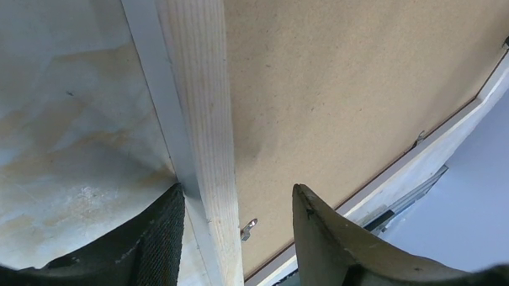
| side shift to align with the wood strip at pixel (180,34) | 1.5cm to the left |
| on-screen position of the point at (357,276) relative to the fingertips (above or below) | below |
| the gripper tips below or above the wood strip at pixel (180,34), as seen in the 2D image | below |
